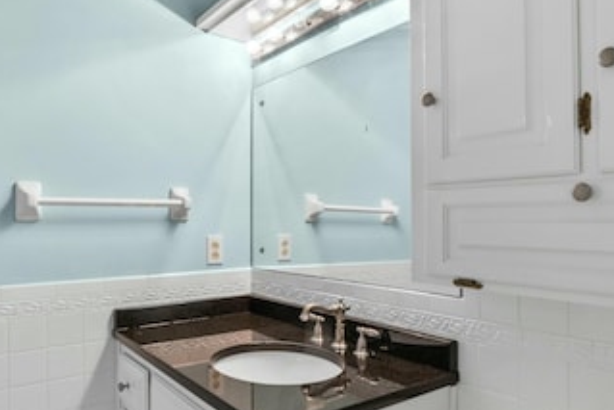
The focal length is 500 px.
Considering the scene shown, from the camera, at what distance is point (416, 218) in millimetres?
1080

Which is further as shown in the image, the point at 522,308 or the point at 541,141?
the point at 522,308

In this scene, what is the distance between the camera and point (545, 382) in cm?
108

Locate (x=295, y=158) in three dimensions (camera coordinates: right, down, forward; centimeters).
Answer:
(-4, -18, 195)

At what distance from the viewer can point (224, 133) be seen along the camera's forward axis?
6.82ft

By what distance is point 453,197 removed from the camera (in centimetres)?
100

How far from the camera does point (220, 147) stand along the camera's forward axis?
207 centimetres

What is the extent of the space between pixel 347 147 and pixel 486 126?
2.61 ft

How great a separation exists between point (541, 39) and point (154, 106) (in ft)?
4.75

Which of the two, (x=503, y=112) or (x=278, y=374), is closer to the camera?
(x=503, y=112)

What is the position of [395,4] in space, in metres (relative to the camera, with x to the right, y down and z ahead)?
(0.27, -0.60, 1.46)

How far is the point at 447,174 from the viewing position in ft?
3.29

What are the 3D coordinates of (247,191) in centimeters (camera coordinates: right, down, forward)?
(-25, -6, 214)

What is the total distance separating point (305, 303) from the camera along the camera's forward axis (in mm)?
1790

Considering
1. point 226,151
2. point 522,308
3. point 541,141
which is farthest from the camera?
point 226,151

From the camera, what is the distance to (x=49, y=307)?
168 centimetres

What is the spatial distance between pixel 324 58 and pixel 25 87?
39.5 inches

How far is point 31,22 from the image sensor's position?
1679 mm

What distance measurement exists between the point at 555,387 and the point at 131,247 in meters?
1.44

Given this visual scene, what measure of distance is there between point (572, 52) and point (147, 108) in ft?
4.94

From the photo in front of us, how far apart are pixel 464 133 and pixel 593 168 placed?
257mm

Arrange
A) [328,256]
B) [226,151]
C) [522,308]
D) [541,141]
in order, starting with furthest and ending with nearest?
[226,151] → [328,256] → [522,308] → [541,141]

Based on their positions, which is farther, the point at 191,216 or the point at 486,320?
the point at 191,216
